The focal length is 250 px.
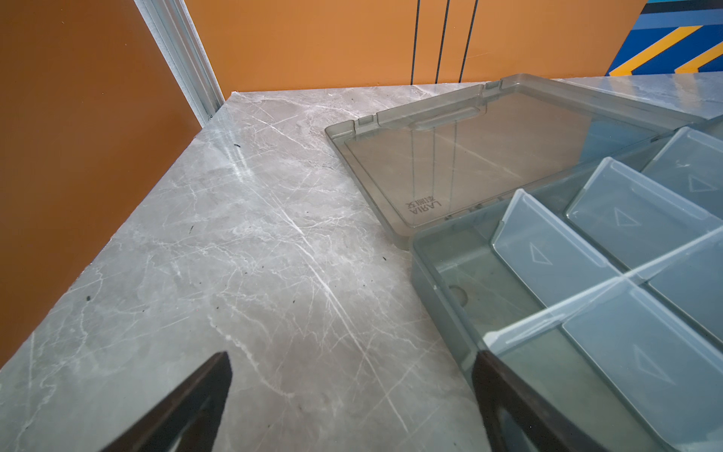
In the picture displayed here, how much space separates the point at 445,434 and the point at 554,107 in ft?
1.212

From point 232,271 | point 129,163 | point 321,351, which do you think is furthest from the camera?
point 129,163

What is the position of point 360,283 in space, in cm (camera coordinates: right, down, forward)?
(0.6, 4.4, 19.1)

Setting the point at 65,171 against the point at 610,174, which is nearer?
the point at 610,174

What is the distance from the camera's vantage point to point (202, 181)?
0.285m

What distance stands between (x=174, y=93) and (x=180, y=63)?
4.2 cm

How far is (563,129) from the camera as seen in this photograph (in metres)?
0.290

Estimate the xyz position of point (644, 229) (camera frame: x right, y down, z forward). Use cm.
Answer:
(18.7, 0.5, 16.2)

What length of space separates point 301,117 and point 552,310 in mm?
342

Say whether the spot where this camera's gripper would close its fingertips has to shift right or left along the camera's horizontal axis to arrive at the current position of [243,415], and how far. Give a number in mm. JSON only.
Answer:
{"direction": "left", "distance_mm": 62}

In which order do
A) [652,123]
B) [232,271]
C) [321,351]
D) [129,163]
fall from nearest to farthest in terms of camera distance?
[321,351] < [232,271] < [652,123] < [129,163]

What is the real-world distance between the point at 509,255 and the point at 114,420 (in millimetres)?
269

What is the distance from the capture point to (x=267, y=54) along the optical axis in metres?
0.389

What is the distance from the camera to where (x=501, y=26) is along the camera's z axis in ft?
1.114

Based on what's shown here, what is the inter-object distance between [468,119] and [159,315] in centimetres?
36.7

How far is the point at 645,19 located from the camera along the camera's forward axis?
0.321 meters

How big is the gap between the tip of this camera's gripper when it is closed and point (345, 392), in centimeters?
6.9

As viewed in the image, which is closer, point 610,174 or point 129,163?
point 610,174

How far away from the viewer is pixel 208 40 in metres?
0.383

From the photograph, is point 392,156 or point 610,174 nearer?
point 610,174

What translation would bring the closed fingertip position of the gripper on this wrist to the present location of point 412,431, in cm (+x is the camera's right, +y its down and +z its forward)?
(3.3, 5.4, 4.0)

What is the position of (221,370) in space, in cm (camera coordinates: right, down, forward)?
(-4.6, 4.9, 8.9)

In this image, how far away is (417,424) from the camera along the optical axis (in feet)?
0.446

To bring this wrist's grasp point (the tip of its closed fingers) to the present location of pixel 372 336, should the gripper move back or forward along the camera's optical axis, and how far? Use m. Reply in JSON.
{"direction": "forward", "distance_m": 0.072}

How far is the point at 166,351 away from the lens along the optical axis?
0.171m

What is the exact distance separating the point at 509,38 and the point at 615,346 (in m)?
0.377

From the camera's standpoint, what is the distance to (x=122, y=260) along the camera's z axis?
22.4 centimetres
